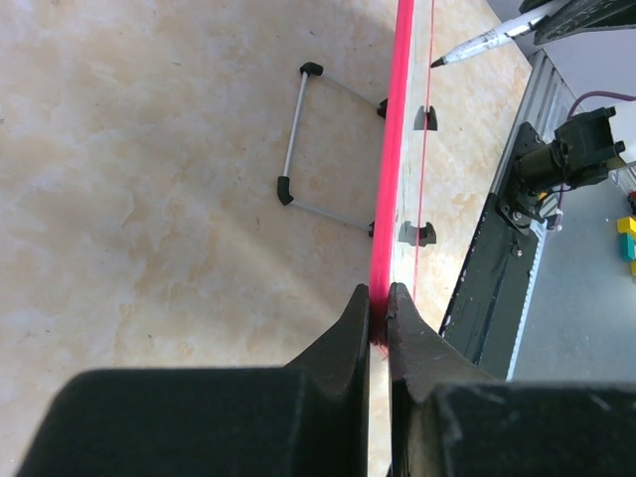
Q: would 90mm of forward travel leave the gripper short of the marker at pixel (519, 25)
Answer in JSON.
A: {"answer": true}
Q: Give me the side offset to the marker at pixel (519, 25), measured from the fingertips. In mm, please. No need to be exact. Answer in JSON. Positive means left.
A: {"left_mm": -69}
